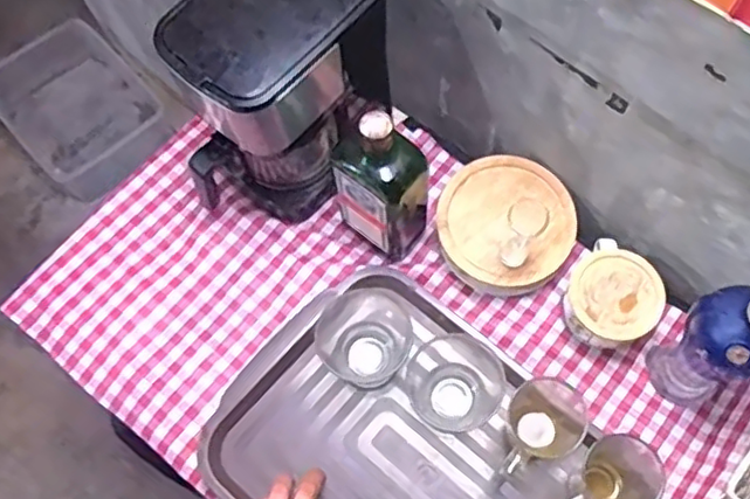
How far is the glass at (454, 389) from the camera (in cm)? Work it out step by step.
Endpoints: (402, 384), (506, 384)
True size ≈ 10.7 cm
Size in the image = 506 - 402 = 104 px
Focal length ≈ 700 px
Distance from the camera = focal length * true size / size in the image = 700 * 10.7 / 104 = 72.0 cm
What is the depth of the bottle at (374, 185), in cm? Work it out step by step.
Endpoints: (384, 110), (384, 255)
True size ≈ 15.0 cm
Size in the image = 255 - 110 = 145 px
Distance from the camera = focal length * true size / size in the image = 700 * 15.0 / 145 = 72.4 cm
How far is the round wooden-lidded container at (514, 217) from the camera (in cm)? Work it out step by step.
Endpoints: (435, 226), (577, 226)
True size ≈ 16.2 cm
Size in the image = 577 - 435 = 142 px
Distance from the camera = focal length * true size / size in the image = 700 * 16.2 / 142 = 79.9 cm
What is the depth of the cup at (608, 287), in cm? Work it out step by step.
Endpoints: (611, 239), (611, 350)
True size ≈ 12.0 cm
Size in the image = 350 - 239 = 111 px
Distance from the camera = focal length * true size / size in the image = 700 * 12.0 / 111 = 75.7 cm
